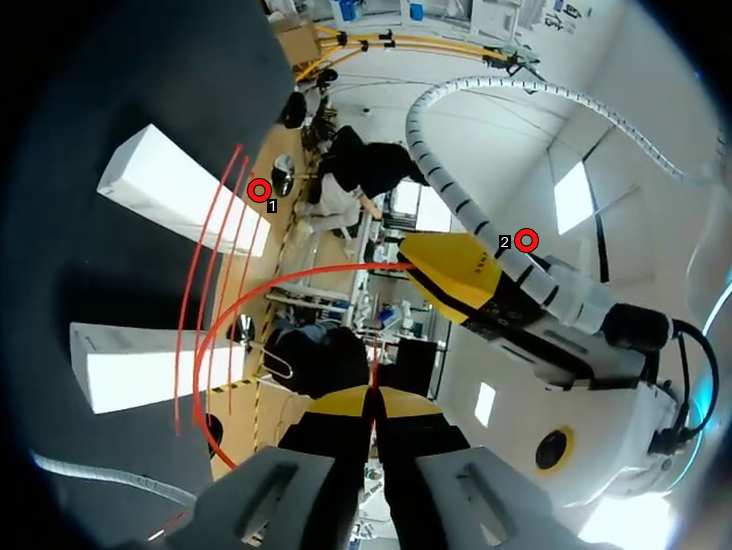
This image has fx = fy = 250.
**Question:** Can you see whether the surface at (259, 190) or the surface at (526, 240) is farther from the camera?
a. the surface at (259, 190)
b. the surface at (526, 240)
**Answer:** b.

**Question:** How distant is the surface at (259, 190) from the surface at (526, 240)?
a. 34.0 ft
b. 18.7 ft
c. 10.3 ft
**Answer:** c.

